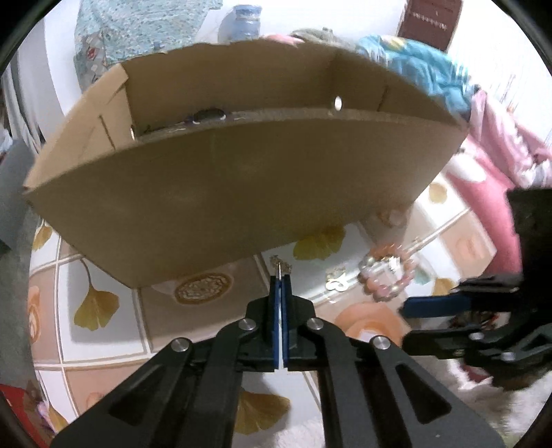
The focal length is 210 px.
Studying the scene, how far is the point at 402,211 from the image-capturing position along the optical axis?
0.202 metres

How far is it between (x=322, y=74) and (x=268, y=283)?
297 mm

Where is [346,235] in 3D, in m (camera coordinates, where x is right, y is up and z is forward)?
(0.061, -0.003, 0.177)

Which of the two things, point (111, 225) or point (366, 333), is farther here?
point (366, 333)

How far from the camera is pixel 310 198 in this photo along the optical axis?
115 mm

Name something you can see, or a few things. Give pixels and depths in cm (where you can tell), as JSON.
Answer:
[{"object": "small gold earring", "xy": [282, 266]}, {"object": "open cardboard box", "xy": [224, 193], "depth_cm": 8.4}]

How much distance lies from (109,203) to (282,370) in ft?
0.438

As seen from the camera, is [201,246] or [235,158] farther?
[201,246]

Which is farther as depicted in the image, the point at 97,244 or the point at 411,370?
the point at 97,244

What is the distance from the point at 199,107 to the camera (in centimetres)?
23.1

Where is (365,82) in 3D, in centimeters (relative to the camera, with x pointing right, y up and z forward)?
(11.6, 19.4, 20.5)

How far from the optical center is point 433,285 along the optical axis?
0.159 metres

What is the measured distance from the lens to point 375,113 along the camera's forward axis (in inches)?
8.46

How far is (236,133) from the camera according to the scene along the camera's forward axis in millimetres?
60

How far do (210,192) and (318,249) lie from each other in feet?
0.359

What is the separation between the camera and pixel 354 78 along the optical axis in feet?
0.720

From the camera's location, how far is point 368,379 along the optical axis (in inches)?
2.32

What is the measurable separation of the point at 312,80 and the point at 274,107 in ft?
0.238
